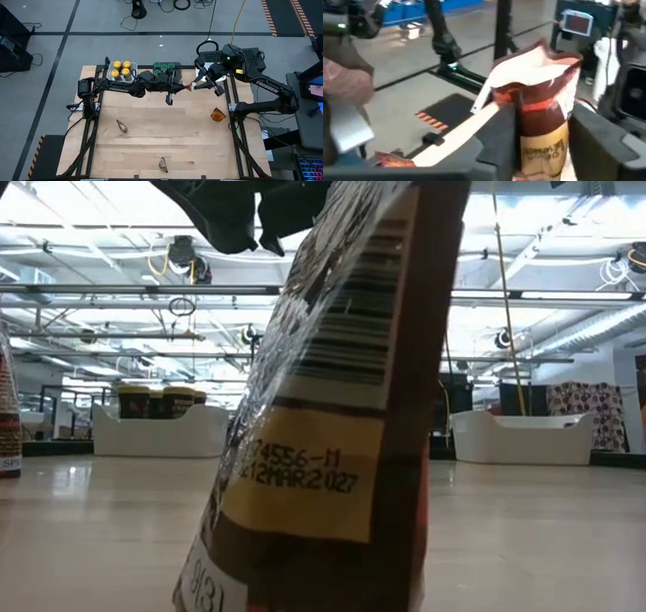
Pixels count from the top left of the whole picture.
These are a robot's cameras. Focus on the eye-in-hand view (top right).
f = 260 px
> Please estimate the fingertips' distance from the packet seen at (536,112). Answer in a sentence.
The packet seen at (536,112) is located 0.018 meters from the end effector's fingertips.
